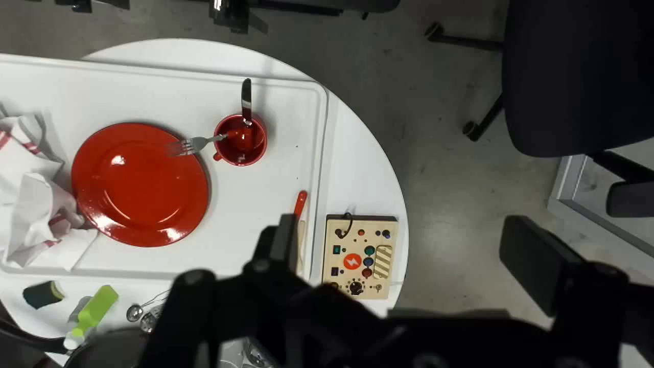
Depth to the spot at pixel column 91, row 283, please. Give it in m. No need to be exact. Approximately 0.82 m.
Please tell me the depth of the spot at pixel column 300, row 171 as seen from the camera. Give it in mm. Approximately 748 mm.
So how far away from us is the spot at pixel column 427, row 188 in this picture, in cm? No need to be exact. Approximately 157 cm.
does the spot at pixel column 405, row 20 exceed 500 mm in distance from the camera Yes.
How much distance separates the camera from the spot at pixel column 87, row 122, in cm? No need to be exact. Approximately 69 cm.
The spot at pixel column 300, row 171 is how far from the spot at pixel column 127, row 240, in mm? Approximately 377 mm.
